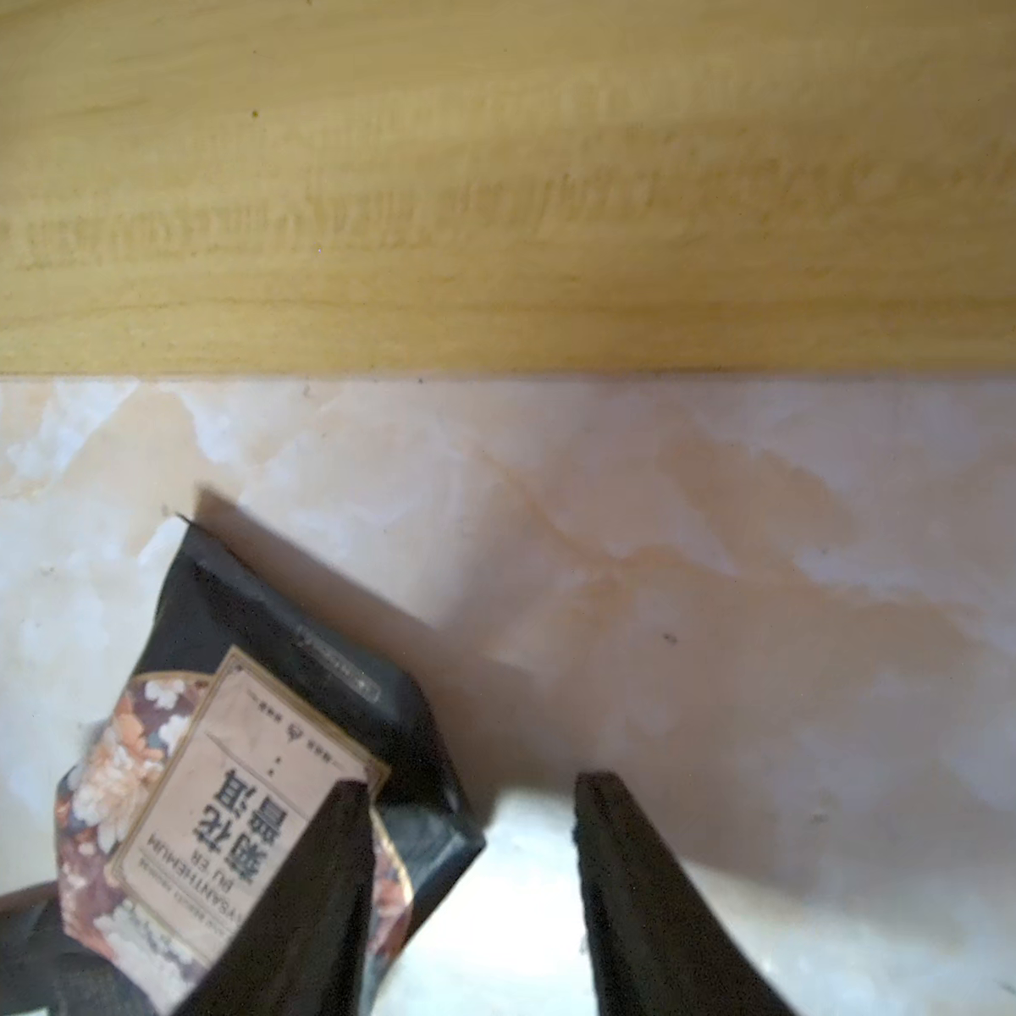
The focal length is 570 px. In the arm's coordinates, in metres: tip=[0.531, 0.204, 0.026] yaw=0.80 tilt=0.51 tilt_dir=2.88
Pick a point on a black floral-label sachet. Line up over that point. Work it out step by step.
Black floral-label sachet: at (221, 775)
Going straight down, the gripper lands at: (475, 811)
Error right in the picture ≈ -0.047 m
Error up in the picture ≈ 0.004 m
Picture right, in the arm's axes = (cos(yaw), sin(yaw)) = (cos(0.80), sin(0.80)) = (0.697, 0.717)
Picture up, in the arm's axes = (-sin(yaw), cos(yaw)) = (-0.717, 0.697)
Move = error right · picture right + error up · picture up = -0.047 · (0.697, 0.717) + 0.004 · (-0.717, 0.697) = (-0.036, -0.031) m
Target = tip + move = (0.531, 0.204) + (-0.036, -0.031) = (0.495, 0.173) m
Length of the move = √((-0.036)² + (-0.031)²) = 0.048 m
Lined up before the move (within 0.02 m)? 0.048 ≥ 0.02, so no
